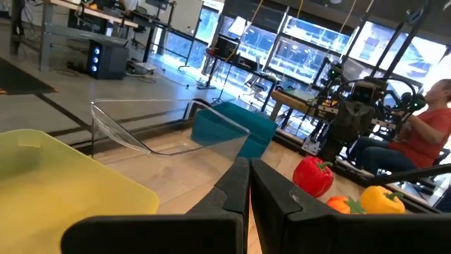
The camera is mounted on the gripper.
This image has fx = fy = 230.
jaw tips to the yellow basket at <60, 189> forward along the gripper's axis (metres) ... 0.129
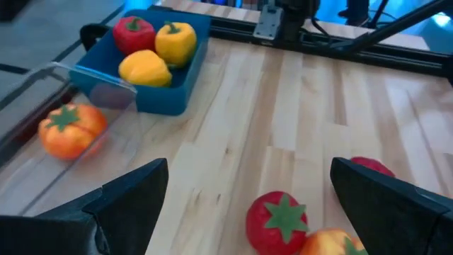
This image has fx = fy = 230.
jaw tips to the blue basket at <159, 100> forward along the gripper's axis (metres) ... 0.261
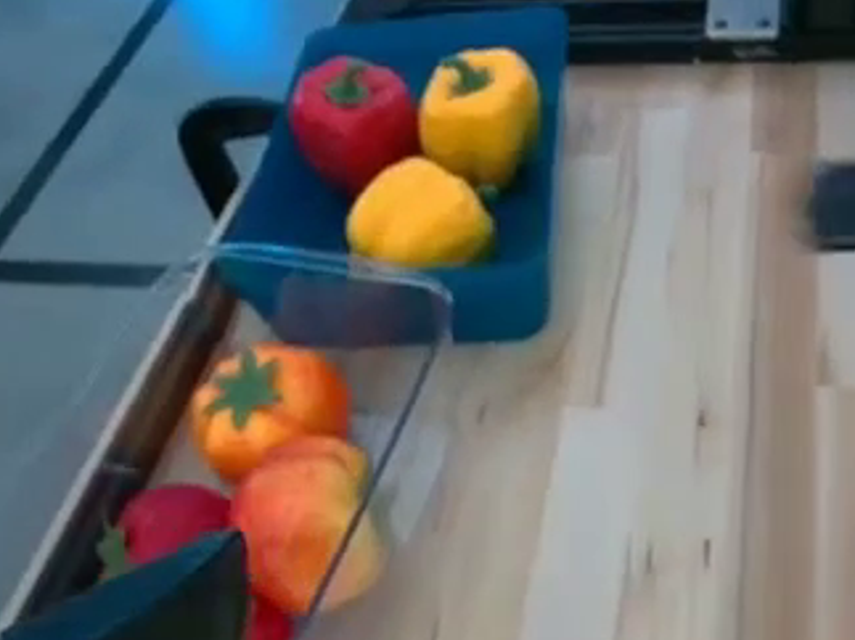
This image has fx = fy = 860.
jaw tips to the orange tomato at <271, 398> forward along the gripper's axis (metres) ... 0.299
